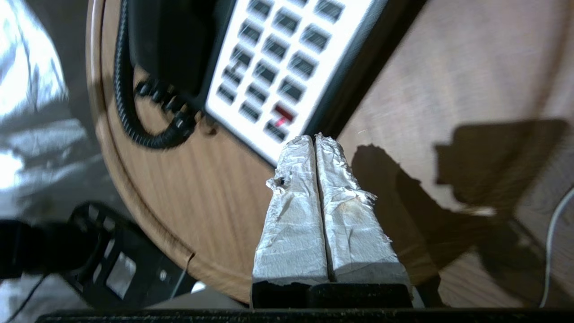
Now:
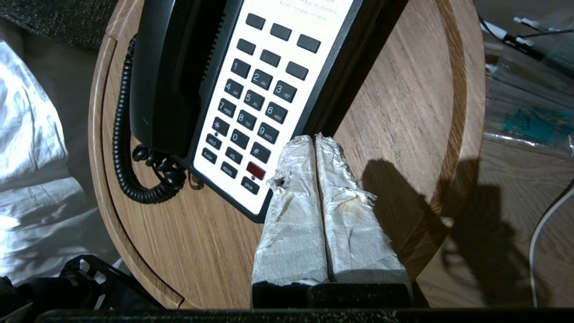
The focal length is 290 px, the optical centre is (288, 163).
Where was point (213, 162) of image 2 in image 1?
[230, 103]
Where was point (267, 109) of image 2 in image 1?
[304, 33]
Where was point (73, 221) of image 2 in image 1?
[79, 166]
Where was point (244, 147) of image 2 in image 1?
[268, 85]
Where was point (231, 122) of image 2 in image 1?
[254, 52]
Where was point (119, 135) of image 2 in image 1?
[121, 68]
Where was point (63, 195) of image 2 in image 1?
[66, 138]
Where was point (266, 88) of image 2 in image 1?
[304, 4]
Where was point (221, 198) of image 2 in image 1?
[238, 147]
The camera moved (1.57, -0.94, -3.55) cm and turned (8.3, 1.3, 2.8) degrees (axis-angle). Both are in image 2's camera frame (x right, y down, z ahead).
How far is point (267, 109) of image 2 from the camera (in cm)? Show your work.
Same point in image 1: (304, 33)
Lens distortion: small
Without the rotation = (304, 33) rotated by (-8.3, -1.3, -2.8) degrees = (292, 80)
Shift in y = 80 - 109 = -29 px
Pixels from centre = 80 - 163 = -83 px
Depth = (focal length × move down - pixels from centre × move ahead) / shift = (290 × (-0.94) - (-83) × (-3.55)) / (-29) = (-272.6 - 294.65) / (-29) = -567.25 / (-29) = 19.6 cm
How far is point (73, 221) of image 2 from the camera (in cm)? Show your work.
Same point in image 1: (79, 166)
Lens distortion: small
Without the rotation = (79, 166) rotated by (-8.3, -1.3, -2.8) degrees = (67, 220)
Shift in x = 67 - 73 = -6 px, too small to triangulate
Depth by eye ≈ 55.4 cm
